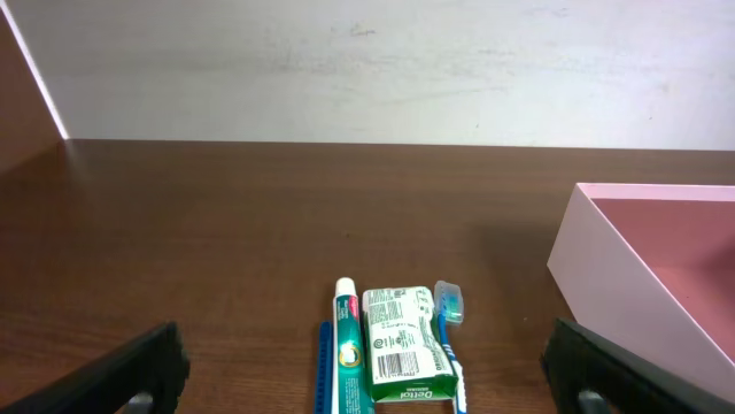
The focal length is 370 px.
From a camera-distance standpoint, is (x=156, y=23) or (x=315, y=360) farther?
(x=156, y=23)

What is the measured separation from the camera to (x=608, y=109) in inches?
22.85

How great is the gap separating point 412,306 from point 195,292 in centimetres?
19.8

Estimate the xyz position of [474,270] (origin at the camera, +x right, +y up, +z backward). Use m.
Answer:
(0.105, -0.061, -0.366)

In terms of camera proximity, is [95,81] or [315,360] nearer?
[315,360]

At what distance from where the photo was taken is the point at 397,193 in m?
0.488

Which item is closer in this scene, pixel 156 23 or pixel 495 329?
pixel 495 329

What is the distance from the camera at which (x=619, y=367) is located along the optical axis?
0.069 metres

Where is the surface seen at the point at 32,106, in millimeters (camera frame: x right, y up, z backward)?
(-525, 159, -577)

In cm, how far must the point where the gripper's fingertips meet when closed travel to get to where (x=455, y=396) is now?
18.2

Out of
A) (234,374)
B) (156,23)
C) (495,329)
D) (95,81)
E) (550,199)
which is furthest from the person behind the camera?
(95,81)

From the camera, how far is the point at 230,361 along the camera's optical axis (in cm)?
27.8

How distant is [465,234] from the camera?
0.415 metres

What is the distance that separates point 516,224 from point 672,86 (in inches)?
14.72

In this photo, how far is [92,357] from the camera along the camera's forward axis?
28.0 cm

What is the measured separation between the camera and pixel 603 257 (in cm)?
27.8

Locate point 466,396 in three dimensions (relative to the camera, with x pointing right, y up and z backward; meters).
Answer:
(0.068, -0.130, -0.257)

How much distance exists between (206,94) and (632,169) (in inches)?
26.21

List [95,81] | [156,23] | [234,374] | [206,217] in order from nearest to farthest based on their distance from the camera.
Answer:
[234,374] < [206,217] < [156,23] < [95,81]

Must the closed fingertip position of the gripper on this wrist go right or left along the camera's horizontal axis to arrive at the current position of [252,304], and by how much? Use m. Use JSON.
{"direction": "left", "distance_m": 0.101}

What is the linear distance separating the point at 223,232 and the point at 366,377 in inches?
9.72

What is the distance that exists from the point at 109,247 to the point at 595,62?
67.7 centimetres

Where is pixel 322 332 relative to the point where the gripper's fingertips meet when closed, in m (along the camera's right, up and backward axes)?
(-0.035, -0.063, -0.194)

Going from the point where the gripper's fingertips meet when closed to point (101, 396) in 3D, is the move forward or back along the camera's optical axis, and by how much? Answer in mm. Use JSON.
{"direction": "back", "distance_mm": 29}

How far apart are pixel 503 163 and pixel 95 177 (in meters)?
0.593

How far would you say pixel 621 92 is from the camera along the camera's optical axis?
565mm

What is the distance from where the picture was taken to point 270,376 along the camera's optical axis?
26.8 centimetres
